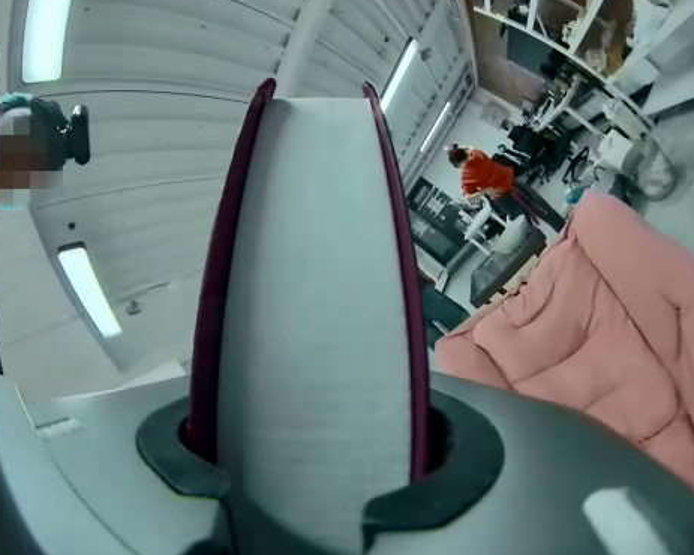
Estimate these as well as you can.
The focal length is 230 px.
1. What is the distance between the camera and the spot at pixel [165, 245], in metres? Roughly is fine.
1.9
2. the spot at pixel [516, 161] or the spot at pixel [218, 149] nearer to camera
spot at pixel [218, 149]
3. Tell me if the spot at pixel [180, 309] is beyond 1.6 m from the camera. (yes/no)
Yes.
